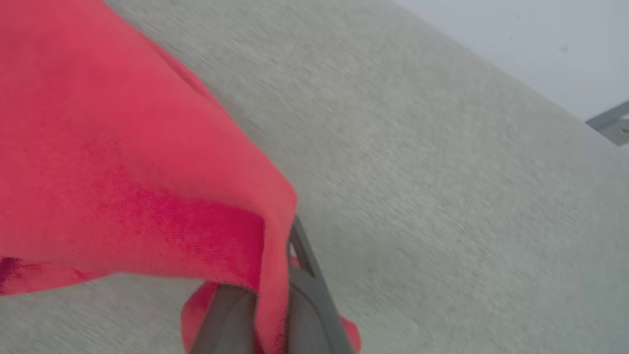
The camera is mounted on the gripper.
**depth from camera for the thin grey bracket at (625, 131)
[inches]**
22.2 in or so.

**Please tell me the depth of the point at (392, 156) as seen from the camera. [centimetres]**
It's about 24.2 cm away.

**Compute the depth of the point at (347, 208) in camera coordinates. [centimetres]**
Looks like 21.8 cm.

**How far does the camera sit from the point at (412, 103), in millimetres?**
267 mm.

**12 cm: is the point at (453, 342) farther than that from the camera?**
yes

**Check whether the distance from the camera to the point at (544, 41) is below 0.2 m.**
no

